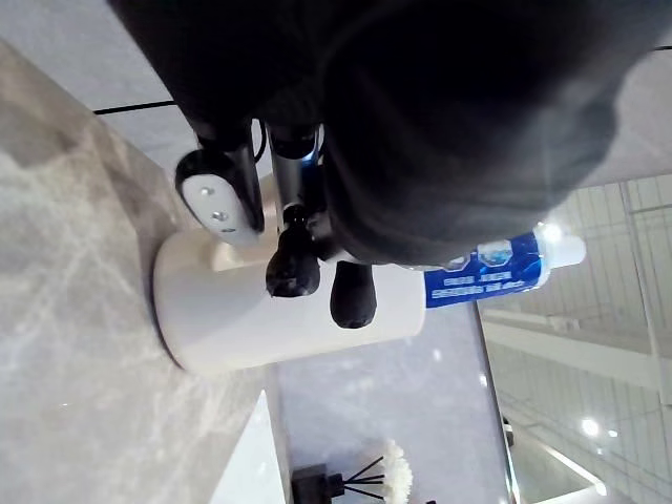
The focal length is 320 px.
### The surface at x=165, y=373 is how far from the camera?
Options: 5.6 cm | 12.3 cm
12.3 cm

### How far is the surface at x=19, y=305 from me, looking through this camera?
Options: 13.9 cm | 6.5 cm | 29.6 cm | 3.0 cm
6.5 cm

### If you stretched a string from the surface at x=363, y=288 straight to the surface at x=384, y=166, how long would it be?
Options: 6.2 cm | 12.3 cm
6.2 cm

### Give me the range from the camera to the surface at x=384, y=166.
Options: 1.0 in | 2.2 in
2.2 in

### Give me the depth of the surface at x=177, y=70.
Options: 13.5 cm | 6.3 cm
6.3 cm

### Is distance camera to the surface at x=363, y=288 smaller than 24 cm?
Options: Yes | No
Yes

